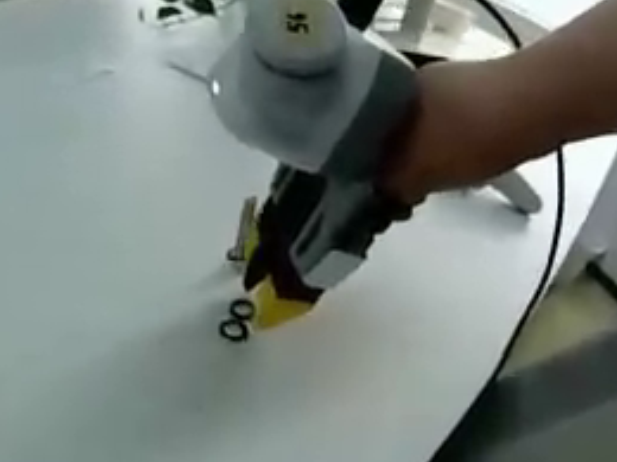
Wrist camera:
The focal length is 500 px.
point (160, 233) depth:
37.6 centimeters
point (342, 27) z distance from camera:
18.5 centimeters
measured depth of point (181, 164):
46.1 centimeters
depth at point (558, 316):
176.2 centimeters
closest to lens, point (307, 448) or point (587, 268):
point (307, 448)
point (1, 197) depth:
36.8 centimeters
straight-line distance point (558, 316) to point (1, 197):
188.7 centimeters
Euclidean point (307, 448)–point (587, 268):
232.9 centimeters
